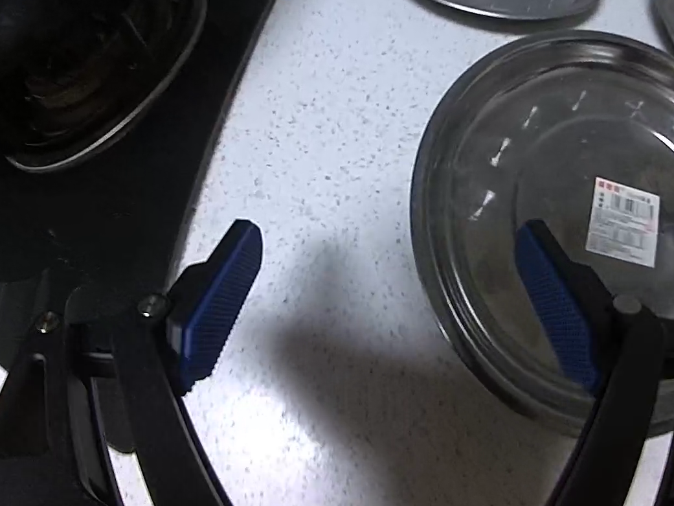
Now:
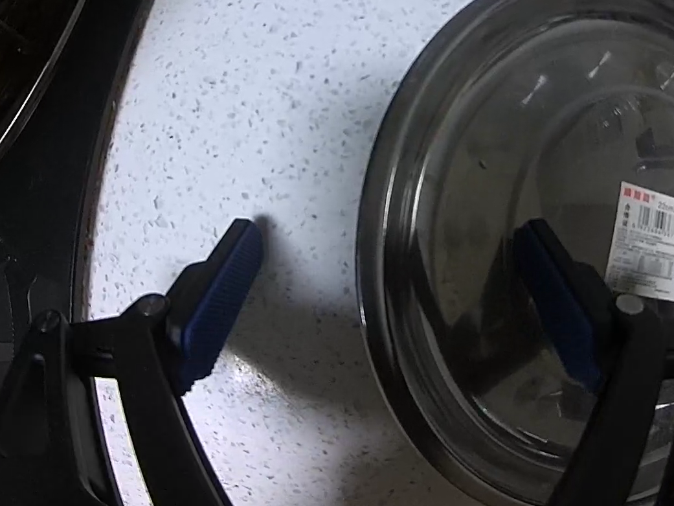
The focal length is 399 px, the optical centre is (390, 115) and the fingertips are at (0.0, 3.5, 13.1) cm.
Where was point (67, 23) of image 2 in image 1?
[180, 55]
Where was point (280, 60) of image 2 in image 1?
[355, 93]
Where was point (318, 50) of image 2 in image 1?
[381, 88]
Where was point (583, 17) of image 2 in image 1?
[566, 67]
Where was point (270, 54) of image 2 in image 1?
[347, 89]
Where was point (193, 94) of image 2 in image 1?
[290, 111]
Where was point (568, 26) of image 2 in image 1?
[554, 72]
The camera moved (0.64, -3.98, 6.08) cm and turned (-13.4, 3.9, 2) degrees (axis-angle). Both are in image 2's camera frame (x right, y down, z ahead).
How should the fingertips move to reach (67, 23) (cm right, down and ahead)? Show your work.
In image 1: (180, 55)
Lens distortion: too large to triangulate
Estimated depth: about 14.1 cm
Right of the camera: about -15.5 cm
Down from the camera: about -4.4 cm
Offset = (right, down, depth) - fingertips = (-15.5, -4.4, 14.1) - (0.0, 3.5, 13.1) = (-15.5, -7.9, 1.0) cm
Would the fingertips close on that exact spot? no
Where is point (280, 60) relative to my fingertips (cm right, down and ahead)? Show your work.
In image 1: (355, 93)
Lens distortion: small
Without the rotation = (355, 93) rotated by (13.4, -3.9, -2) degrees = (323, -2)
Disparity in y = -2 - 60 = -62 px
Pixels from centre = -2 - 115 = -117 px
Depth = (focal length * move down - pixels from centre * move ahead) / disparity = (399 * (-3.98) - (-117) * 6.08) / (-62) = (-1588.02 - (-711.36)) / (-62) = -876.66 / (-62) = 14.1 cm
Right of the camera = (x - centre x) * depth / focal length = (280 - 390) * 14.1 / 399 = -3.9 cm
Down from the camera = (y - centre y) * depth / focal length = (60 - 115) * 14.1 / 399 = -1.9 cm
Offset = (right, down, depth) - fingertips = (-3.9, -1.9, 14.1) - (0.0, 3.5, 13.1) = (-3.9, -5.4, 1.0) cm
Would the fingertips close on that exact spot? no
